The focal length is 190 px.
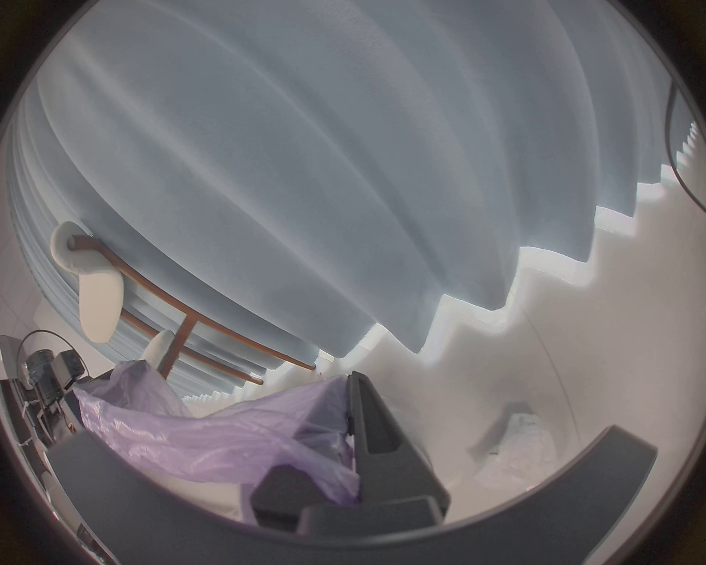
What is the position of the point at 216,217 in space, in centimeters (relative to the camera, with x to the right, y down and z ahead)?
(-21.9, -10.5, 25.8)

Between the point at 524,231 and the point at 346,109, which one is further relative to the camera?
the point at 524,231

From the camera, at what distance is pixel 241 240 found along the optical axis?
0.949 ft

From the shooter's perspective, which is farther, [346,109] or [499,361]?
[499,361]

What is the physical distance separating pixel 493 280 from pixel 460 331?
0.148 m

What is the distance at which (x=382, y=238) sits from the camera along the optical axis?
0.247 metres

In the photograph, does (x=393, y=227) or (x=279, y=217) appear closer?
(x=279, y=217)

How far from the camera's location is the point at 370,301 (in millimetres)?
252

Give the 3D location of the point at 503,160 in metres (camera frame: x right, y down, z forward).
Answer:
(0.203, -0.164, 0.184)

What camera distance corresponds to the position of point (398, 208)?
237mm

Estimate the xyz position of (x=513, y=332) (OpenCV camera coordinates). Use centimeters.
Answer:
(29.0, 9.0, 27.2)

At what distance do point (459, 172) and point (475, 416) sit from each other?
35.1 centimetres

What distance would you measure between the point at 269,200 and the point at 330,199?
2.65 inches

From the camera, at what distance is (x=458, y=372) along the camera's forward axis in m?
0.304

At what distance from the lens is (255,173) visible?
0.151 meters

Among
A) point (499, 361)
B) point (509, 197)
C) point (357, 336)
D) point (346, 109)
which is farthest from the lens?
point (357, 336)

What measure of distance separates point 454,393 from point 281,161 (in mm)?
427

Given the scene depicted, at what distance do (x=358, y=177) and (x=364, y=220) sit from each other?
5.4 centimetres

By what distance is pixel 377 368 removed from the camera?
43.3 cm

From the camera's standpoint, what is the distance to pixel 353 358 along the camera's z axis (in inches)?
19.56

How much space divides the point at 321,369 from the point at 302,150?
0.556 metres

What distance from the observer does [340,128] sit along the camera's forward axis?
0.561 ft

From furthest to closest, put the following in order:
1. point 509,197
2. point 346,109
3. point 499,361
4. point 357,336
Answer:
point 357,336
point 499,361
point 509,197
point 346,109
